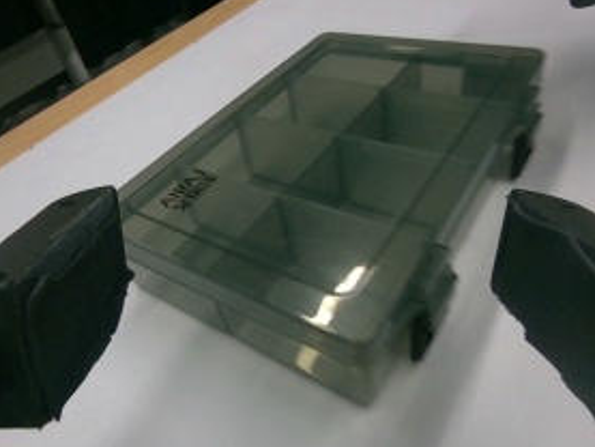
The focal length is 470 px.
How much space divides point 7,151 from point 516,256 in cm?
43.0

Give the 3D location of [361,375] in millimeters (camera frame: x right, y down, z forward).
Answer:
(21, 49, 150)

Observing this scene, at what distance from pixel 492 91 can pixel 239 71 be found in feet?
0.77

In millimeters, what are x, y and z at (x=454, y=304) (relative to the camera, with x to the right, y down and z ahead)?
(63, 33, 190)

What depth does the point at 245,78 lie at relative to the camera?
38.2cm

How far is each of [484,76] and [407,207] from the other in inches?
4.42

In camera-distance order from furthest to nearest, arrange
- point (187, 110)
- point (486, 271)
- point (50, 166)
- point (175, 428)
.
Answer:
1. point (187, 110)
2. point (50, 166)
3. point (486, 271)
4. point (175, 428)

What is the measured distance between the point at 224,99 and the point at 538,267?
30.9 cm

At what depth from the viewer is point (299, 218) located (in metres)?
0.19

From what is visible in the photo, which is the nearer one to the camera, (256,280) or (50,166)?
(256,280)

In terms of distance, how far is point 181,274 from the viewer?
167 mm

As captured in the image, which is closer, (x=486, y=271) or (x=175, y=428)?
(x=175, y=428)

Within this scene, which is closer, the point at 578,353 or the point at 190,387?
the point at 578,353

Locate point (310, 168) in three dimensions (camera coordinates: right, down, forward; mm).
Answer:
(5, -24, 203)

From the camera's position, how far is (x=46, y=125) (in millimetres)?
420

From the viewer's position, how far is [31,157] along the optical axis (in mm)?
335

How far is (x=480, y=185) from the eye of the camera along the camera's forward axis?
0.621ft

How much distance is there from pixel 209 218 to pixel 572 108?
22.7cm

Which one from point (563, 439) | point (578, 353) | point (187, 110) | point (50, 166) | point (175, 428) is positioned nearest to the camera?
point (578, 353)

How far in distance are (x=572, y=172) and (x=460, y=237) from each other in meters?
0.08

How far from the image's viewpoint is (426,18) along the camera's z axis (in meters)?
0.42

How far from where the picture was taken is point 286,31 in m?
0.45

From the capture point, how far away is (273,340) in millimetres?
170
